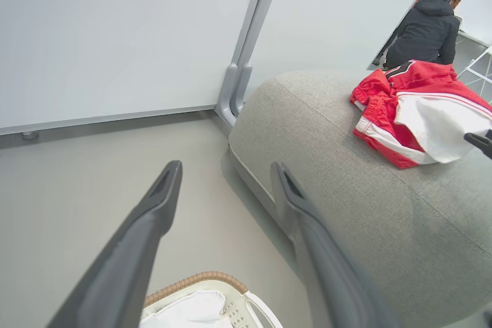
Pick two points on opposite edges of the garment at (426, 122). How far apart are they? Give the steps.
Real size: about 19.9 cm
Opposite edges: (374, 71), (461, 156)
Size in pixels = sqrt((461 - 374)^2 + (156 - 71)^2) = 122 px
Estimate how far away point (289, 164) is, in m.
0.455
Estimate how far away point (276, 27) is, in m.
0.723
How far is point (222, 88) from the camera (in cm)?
77.1
